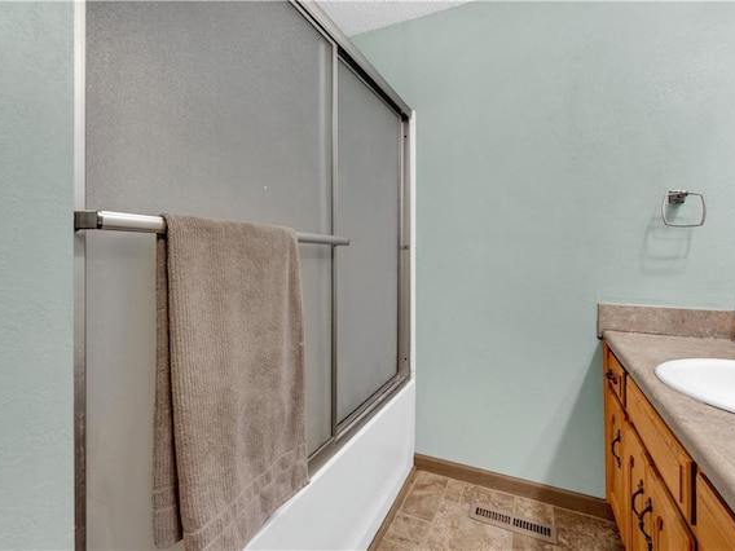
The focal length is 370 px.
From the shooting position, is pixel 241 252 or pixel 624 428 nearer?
pixel 241 252

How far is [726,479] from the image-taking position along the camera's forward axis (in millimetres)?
504

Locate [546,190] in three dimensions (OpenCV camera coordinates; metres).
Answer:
(0.80, -0.38, 1.62)

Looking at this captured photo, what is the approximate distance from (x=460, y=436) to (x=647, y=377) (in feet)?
3.48

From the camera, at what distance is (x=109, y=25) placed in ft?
1.93

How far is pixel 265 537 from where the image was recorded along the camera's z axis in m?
0.83

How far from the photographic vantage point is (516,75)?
1672mm

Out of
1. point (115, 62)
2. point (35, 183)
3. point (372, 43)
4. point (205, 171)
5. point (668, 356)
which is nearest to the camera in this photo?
point (35, 183)

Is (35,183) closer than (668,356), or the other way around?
(35,183)

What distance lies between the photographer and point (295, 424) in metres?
0.91

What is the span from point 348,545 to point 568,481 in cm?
103

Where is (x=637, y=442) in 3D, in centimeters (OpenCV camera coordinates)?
(77, 48, 102)

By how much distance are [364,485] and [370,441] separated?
0.50 feet

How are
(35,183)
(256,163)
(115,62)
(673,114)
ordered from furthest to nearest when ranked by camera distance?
1. (673,114)
2. (256,163)
3. (115,62)
4. (35,183)

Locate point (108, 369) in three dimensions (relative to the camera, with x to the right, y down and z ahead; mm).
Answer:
(-416, 151, 596)

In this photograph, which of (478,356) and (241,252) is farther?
(478,356)

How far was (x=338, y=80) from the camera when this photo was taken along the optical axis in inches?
49.7

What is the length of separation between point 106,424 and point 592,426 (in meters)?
1.76

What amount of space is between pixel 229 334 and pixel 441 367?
1.34 meters

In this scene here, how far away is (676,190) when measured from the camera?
1.41 m

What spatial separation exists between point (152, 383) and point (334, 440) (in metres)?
0.68

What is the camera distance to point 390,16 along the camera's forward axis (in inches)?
73.6

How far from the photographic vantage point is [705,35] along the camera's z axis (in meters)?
1.37
